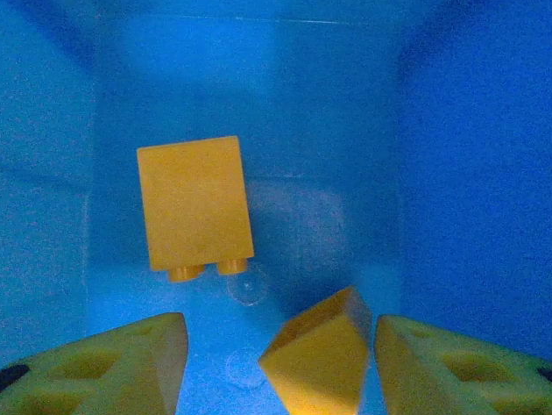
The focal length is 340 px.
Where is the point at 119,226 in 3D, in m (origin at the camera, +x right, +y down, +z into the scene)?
(-0.061, 0.008, 0.133)

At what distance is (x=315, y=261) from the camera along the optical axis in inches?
5.37

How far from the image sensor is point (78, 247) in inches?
5.11

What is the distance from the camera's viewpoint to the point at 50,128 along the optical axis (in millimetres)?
116

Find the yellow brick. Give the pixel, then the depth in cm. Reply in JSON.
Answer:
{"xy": [319, 361], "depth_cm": 9.3}

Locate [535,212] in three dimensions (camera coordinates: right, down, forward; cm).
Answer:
(6.3, 0.1, 8.2)

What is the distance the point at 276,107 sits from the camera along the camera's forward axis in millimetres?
140

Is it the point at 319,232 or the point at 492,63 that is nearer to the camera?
the point at 492,63

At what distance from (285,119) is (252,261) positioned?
5.9 cm

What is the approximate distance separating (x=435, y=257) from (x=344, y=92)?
0.245ft

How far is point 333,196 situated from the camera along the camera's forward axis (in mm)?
138

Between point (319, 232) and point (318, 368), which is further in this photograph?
point (319, 232)

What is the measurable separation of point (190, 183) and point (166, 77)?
2.33 inches

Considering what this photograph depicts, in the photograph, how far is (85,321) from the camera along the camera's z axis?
5.12 inches

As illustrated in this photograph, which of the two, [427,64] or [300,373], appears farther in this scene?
[427,64]

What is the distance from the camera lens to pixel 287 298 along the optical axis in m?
0.14

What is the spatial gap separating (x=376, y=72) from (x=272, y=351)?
0.12m

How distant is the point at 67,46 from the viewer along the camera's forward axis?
12.3 centimetres
